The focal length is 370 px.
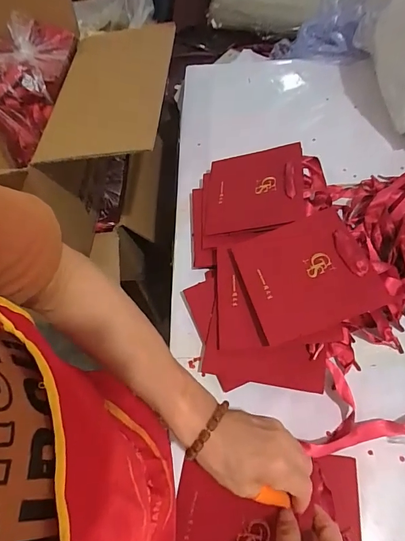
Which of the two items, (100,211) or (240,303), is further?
(100,211)

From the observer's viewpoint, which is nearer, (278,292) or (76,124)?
(278,292)

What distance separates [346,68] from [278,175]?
0.402 metres

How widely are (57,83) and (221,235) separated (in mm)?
417

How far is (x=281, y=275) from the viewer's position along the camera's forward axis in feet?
1.452

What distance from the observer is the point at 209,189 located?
57.3 cm

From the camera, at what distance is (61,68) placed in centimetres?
68.6

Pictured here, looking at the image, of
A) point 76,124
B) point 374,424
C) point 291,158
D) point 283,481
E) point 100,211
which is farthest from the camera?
point 100,211

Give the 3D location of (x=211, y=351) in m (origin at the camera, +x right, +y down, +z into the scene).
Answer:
(0.012, 0.098, 0.456)

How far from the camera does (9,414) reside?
15.9 cm

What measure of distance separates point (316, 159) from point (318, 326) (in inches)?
10.22

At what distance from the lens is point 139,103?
0.653m

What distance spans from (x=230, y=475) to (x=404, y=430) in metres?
0.210

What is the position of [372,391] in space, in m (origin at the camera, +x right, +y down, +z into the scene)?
(0.196, 0.139, 0.426)

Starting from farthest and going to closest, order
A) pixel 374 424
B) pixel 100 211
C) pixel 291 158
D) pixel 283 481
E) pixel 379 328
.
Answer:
pixel 100 211, pixel 291 158, pixel 379 328, pixel 374 424, pixel 283 481

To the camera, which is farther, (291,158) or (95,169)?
(95,169)

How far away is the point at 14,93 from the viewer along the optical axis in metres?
0.647

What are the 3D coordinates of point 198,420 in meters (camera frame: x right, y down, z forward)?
(-0.003, 0.127, 0.318)

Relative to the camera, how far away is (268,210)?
0.502 metres

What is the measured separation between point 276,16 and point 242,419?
979 millimetres

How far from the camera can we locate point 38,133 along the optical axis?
702mm

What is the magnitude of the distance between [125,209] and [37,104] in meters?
0.263

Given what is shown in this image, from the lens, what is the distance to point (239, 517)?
0.362 m
